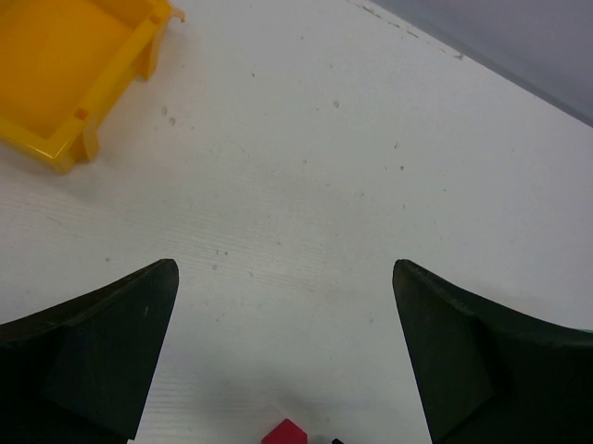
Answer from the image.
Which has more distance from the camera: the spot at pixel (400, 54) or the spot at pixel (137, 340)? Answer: the spot at pixel (400, 54)
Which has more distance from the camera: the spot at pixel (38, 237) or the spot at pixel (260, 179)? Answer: the spot at pixel (260, 179)
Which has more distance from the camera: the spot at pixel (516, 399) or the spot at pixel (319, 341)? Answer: the spot at pixel (319, 341)
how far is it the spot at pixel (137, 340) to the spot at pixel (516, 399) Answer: 101 mm
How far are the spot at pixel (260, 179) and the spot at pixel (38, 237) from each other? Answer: 187 mm
